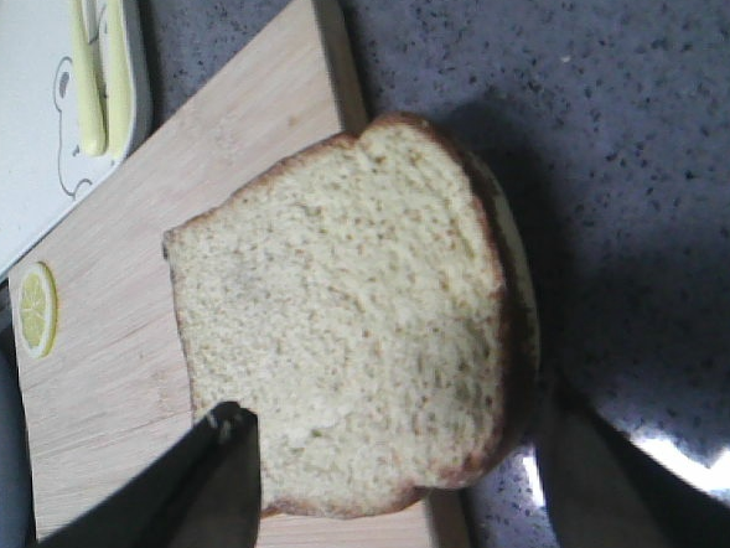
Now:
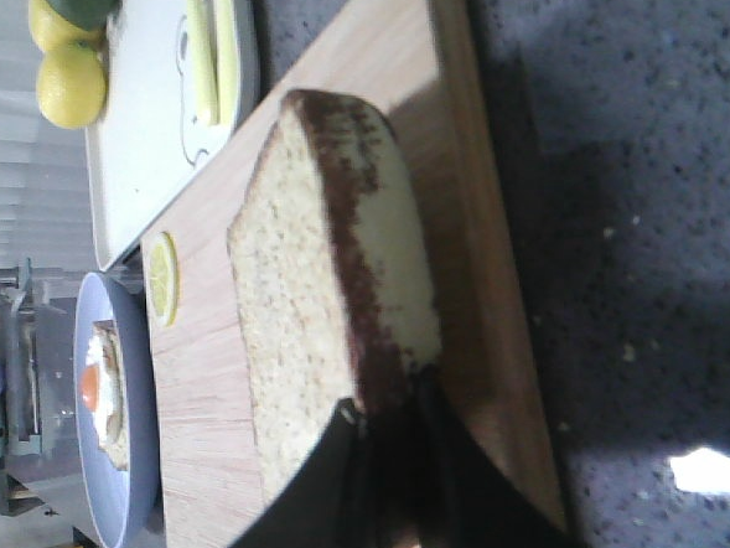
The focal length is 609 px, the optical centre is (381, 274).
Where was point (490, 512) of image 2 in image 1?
on the gripper
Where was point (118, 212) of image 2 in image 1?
out of view
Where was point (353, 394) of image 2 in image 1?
moved
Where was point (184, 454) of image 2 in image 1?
[62, 484]
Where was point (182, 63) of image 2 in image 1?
[61, 101]
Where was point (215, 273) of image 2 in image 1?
[104, 291]
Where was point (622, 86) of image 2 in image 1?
[469, 103]
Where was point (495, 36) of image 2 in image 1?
[373, 70]
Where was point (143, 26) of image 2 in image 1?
[12, 67]
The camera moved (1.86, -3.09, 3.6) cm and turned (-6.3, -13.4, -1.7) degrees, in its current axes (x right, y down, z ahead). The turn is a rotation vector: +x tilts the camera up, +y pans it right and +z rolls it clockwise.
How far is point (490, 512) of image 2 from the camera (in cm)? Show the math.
Match in image 1: it moves with the camera, so can't triangulate
Depth: about 7.4 cm
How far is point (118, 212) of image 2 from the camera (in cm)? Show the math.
Match in image 1: out of view, so can't triangulate
Depth: about 54.8 cm
